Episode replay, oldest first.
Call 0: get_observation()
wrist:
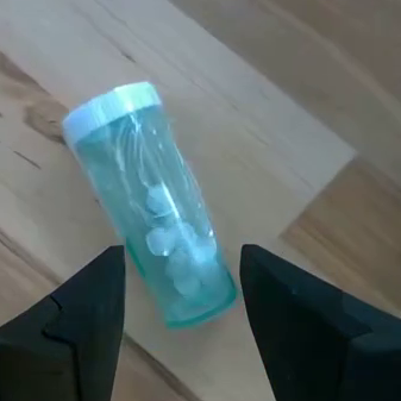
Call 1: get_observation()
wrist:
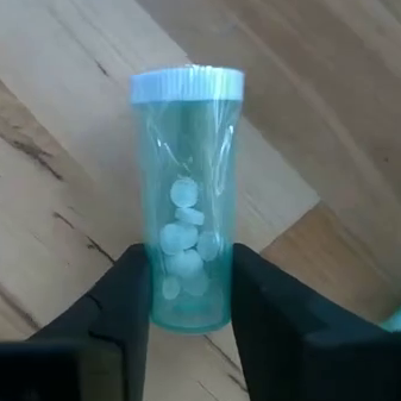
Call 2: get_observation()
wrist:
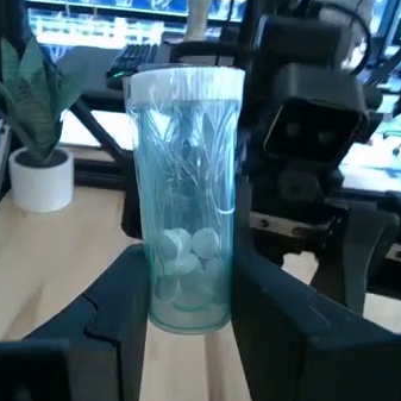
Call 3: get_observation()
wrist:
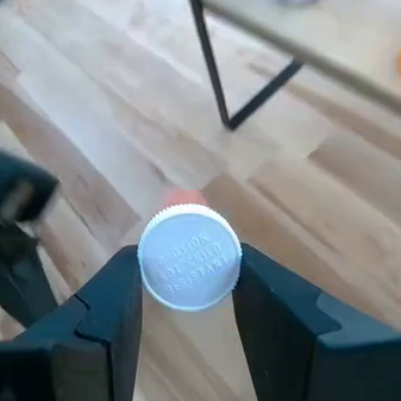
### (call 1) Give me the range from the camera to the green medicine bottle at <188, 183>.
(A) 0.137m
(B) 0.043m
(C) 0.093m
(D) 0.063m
(C)

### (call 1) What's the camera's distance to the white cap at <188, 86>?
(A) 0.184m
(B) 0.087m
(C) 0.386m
(B)

